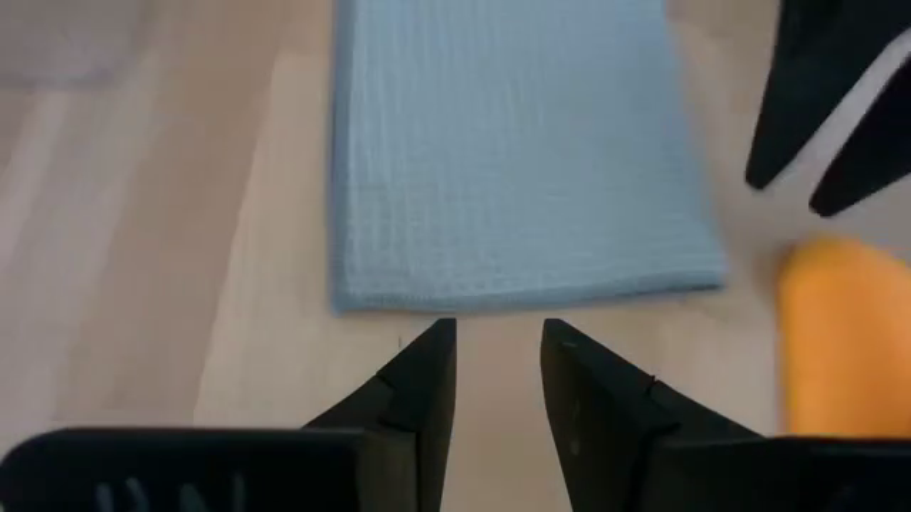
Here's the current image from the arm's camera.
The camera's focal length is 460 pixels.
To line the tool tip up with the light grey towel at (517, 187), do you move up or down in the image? up
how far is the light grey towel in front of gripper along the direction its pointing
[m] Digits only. 0.116
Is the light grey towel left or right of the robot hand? right
